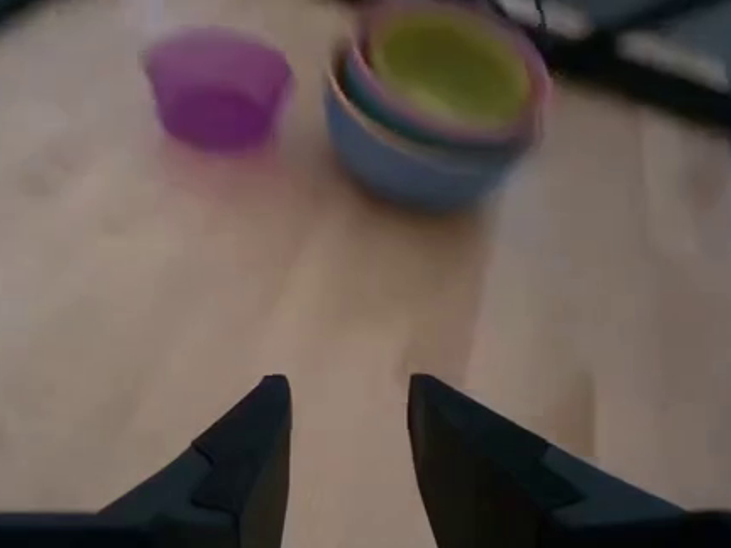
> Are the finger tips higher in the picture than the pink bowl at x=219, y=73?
No.
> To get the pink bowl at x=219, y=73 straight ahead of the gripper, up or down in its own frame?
It's up.
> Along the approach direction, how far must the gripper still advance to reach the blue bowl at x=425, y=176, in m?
That'd be 0.298 m.
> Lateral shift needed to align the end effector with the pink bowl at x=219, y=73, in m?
0.087 m left, approximately.
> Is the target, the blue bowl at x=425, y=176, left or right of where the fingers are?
Looks like right.
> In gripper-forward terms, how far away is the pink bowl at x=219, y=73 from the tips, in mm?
It's 433 mm.
